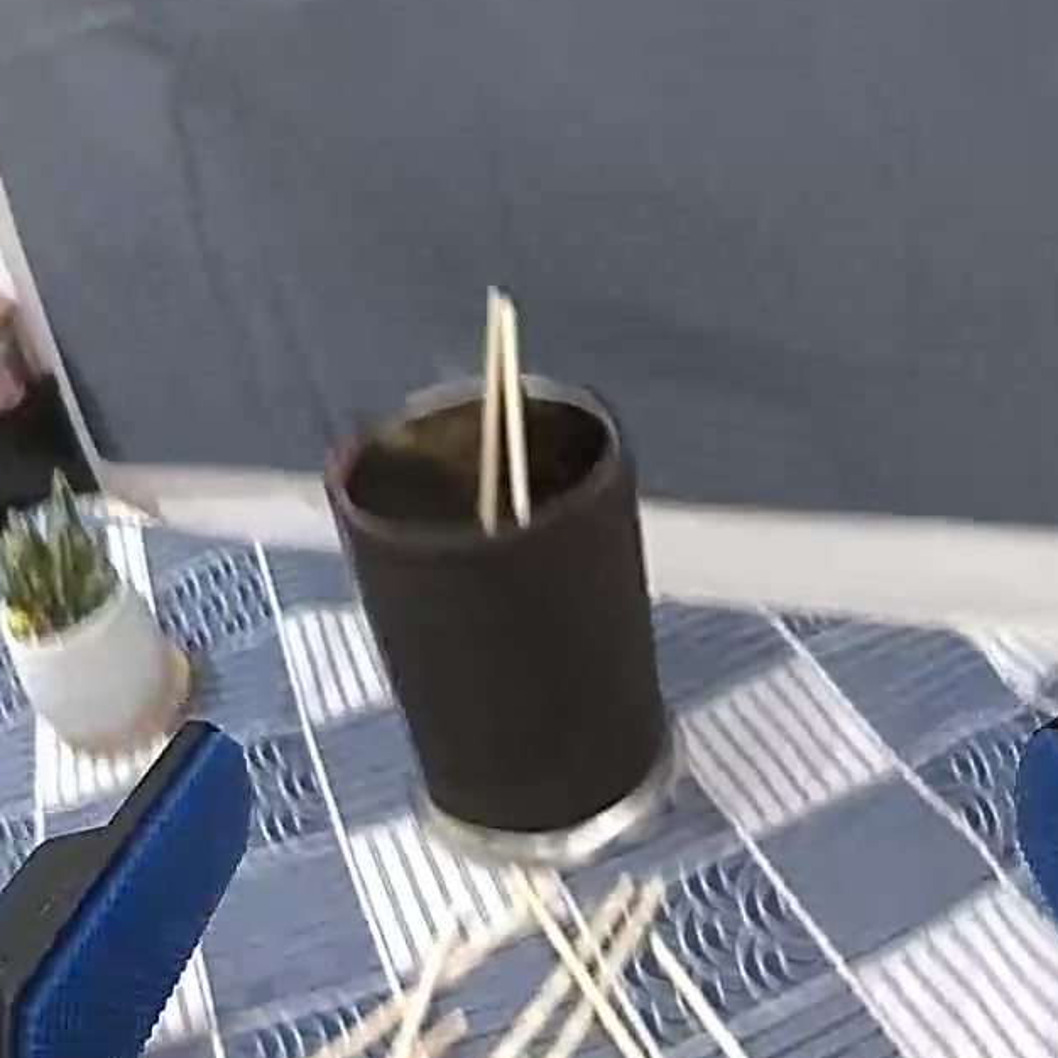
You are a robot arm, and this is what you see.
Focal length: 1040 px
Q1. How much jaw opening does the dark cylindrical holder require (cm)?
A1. 9.6

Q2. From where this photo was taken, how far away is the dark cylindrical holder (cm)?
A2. 33.7

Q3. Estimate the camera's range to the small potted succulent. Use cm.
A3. 44.0

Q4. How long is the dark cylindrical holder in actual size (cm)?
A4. 19.5

